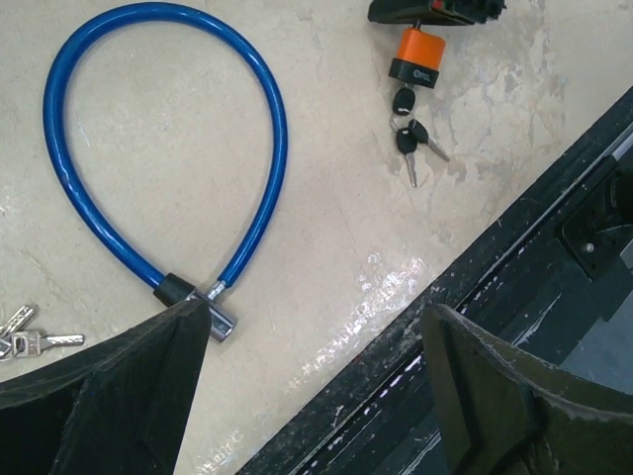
If this photo were printed as a transparency, would the orange padlock appear on the right or left when viewed face-up?
(1) left
(2) right
(2)

Which way should I slide the picture under the crop box to centre the orange padlock, right or left?
(1) right
(2) left
(2)

